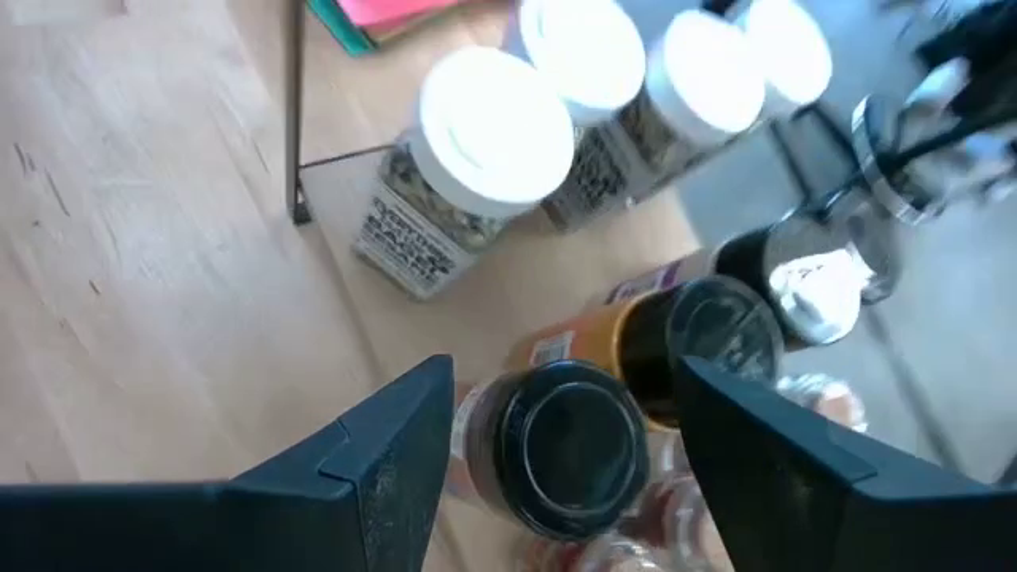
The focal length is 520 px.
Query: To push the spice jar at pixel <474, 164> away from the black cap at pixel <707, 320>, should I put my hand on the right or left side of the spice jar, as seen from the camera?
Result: right
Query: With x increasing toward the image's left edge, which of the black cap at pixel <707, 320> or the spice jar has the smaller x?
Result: the black cap
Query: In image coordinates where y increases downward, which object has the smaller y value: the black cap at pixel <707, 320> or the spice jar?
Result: the spice jar
